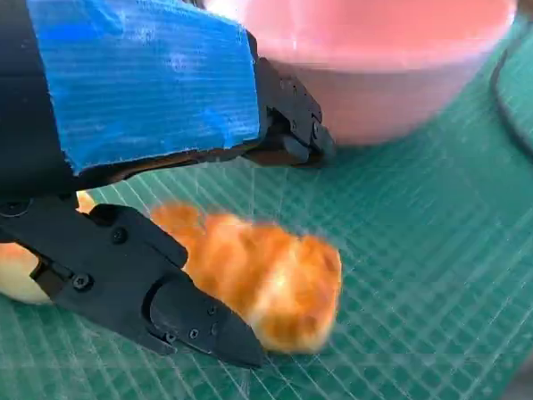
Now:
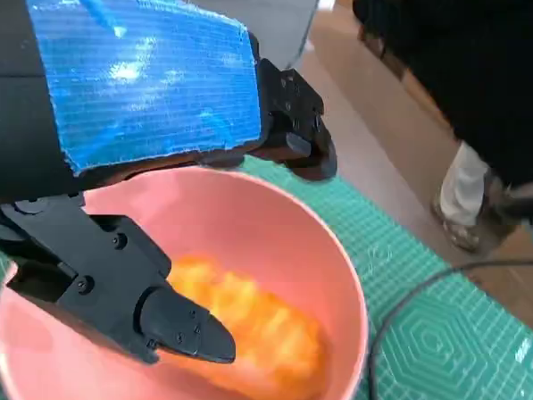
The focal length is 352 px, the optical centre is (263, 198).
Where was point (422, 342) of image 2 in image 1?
out of view
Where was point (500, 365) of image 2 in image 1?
out of view
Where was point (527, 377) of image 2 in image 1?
out of view
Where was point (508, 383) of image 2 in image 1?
out of view
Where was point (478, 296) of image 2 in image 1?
out of view
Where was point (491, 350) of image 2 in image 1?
out of view
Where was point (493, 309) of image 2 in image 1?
out of view
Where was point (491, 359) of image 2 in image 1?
out of view
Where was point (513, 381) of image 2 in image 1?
out of view
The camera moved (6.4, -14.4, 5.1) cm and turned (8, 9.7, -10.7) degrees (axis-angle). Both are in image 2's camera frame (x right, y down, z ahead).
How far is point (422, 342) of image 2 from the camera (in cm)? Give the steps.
Same point in image 1: out of view, so can't triangulate
Depth ≈ 30.0 cm
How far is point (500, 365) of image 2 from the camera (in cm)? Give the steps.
Same point in image 1: out of view, so can't triangulate
Depth ≈ 29.6 cm
